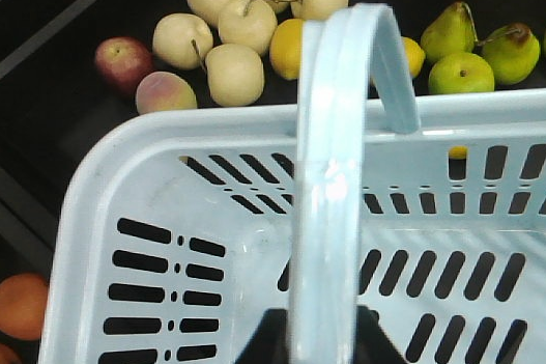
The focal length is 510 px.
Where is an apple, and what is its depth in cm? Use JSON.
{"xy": [122, 59], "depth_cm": 66.3}
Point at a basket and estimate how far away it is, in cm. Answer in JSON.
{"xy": [505, 263], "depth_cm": 32.7}
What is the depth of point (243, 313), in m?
0.358
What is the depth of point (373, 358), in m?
0.094
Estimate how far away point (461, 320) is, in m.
0.327
